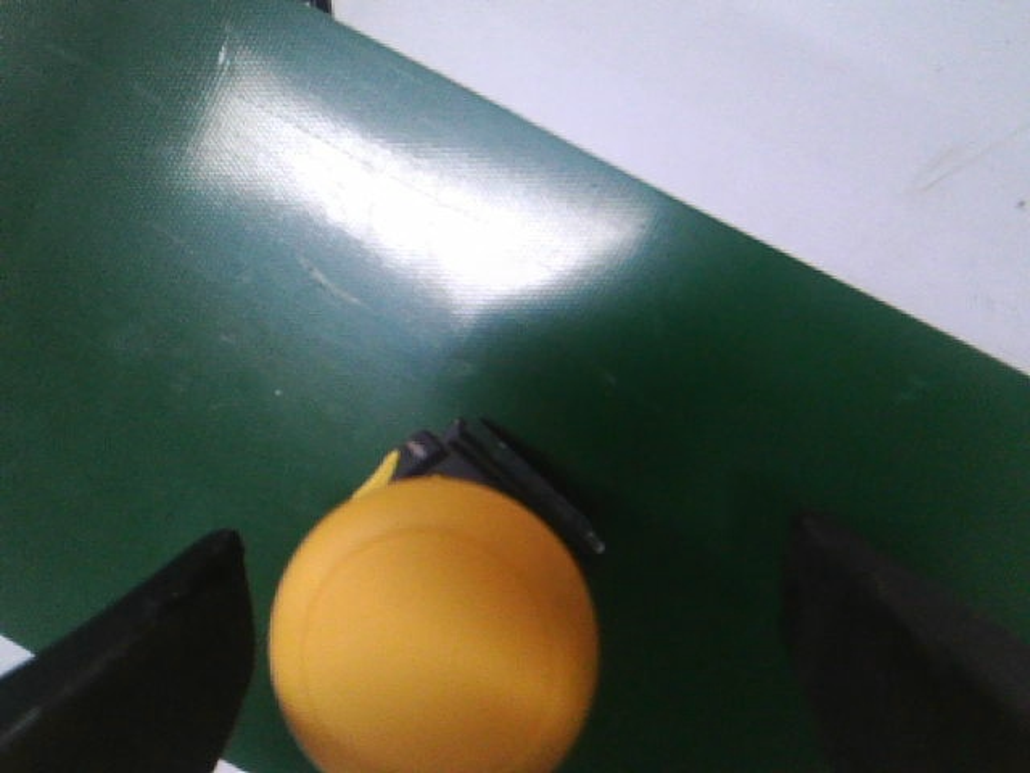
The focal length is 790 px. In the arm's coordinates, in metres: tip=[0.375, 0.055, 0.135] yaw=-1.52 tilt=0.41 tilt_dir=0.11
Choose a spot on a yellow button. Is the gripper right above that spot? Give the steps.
Yellow button: at (435, 643)
Where the gripper would land: (530, 585)
Gap right in the picture: about -0.010 m
Gap up in the picture: about 0.000 m
Picture right, in the arm's axes = (cos(yaw), sin(yaw)) = (cos(-1.52), sin(-1.52)) = (0.051, -0.999)
Picture up, in the arm's axes = (-sin(yaw), cos(yaw)) = (0.999, 0.051)
Move = gap right * picture right + gap up * picture up = -0.010 * (0.051, -0.999) + 0.000 * (0.999, 0.051) = (-0.001, 0.010) m
Target = tip + move = (0.375, 0.055) + (-0.001, 0.010) = (0.374, 0.065) m
Length of the move = sqrt((-0.001)^2 + 0.010^2) = 0.010 m
Lined up (within 0.02 m)? 0.010 < 0.02, so yes
